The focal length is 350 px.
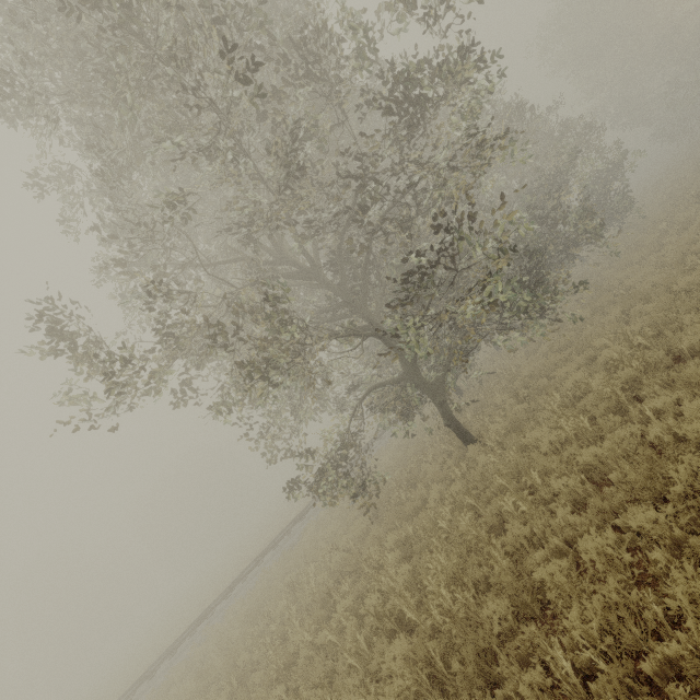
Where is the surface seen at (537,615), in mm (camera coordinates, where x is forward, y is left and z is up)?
(4957, -2657, -3757)

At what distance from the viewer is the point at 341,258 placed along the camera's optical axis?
11.3m

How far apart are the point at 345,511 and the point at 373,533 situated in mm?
5901

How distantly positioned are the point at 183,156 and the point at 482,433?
1026cm

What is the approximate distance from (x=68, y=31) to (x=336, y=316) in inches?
365

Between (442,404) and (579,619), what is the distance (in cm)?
718

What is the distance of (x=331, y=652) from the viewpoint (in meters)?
7.77

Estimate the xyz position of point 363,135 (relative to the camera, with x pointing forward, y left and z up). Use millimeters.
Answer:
(7398, -289, 4543)

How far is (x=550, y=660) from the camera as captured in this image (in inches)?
159

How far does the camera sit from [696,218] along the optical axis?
13312mm

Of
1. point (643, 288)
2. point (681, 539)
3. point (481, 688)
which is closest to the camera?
point (681, 539)

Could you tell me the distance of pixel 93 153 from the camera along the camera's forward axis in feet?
27.4

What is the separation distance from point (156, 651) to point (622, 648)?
3088cm

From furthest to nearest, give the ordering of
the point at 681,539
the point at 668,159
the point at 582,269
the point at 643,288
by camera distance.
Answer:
the point at 668,159 > the point at 582,269 > the point at 643,288 > the point at 681,539

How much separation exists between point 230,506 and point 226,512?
3.17 meters

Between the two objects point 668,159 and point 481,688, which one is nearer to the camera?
point 481,688

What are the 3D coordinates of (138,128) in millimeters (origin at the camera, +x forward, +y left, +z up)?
(8477, 5126, 5364)

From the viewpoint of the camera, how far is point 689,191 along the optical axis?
16516mm

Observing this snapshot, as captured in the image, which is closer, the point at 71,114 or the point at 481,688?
the point at 481,688

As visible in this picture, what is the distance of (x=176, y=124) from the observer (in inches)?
315

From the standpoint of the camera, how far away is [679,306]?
8.30 meters

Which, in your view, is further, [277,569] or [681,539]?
[277,569]
